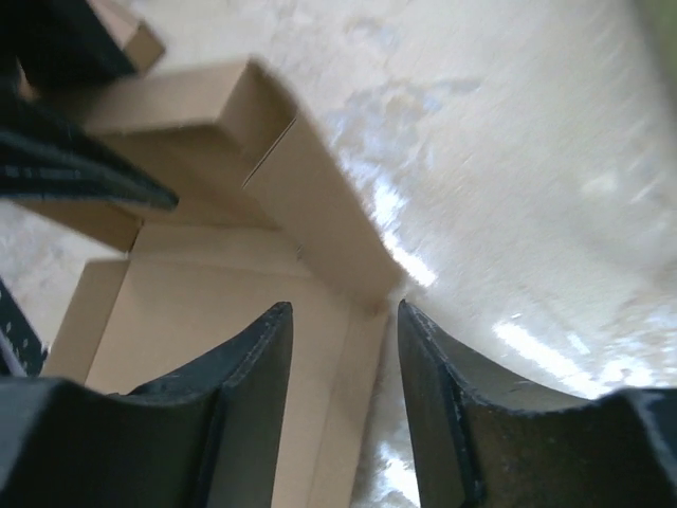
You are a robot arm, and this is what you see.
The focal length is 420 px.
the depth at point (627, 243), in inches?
8.1 inches
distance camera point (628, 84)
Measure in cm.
23.1 centimeters
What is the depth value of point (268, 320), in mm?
123 millimeters
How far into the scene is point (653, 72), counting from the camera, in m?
0.228 meters
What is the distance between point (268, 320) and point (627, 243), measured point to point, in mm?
186 millimeters
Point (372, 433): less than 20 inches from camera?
yes
